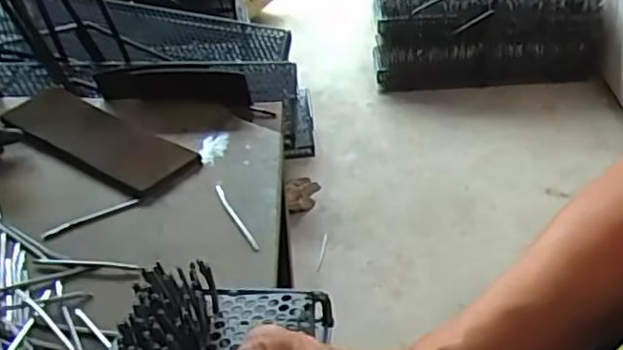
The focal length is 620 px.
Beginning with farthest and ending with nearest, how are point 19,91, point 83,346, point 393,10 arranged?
point 393,10 > point 19,91 > point 83,346

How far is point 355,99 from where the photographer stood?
169.5 centimetres

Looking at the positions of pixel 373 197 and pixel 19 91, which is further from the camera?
pixel 373 197

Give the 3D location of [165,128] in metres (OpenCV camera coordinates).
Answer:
(-0.177, -0.057, 0.761)

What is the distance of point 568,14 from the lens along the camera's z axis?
158.5cm

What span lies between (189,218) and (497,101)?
1.197 meters

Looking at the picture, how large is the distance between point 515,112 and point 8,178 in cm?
124.3

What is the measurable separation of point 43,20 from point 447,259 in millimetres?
844

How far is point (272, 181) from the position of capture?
68.2 cm

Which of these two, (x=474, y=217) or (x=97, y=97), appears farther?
(x=474, y=217)

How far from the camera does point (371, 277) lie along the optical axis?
121.8 centimetres

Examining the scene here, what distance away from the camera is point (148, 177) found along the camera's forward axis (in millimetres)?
682

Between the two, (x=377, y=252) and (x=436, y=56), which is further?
(x=436, y=56)

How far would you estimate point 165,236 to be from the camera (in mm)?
614

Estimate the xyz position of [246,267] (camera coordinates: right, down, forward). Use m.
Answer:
(-0.061, 0.087, 0.586)

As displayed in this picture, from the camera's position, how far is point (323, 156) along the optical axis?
4.862 ft

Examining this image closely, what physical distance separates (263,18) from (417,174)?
3.059 feet

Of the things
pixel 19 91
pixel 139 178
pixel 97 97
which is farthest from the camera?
pixel 19 91

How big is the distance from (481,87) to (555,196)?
45.1 centimetres

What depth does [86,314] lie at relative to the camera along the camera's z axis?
0.563 m

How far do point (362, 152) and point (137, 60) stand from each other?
2.101 ft

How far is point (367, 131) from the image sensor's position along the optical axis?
157.2cm

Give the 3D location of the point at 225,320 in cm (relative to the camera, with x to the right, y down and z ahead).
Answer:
(-6.2, 10.5, 45.2)
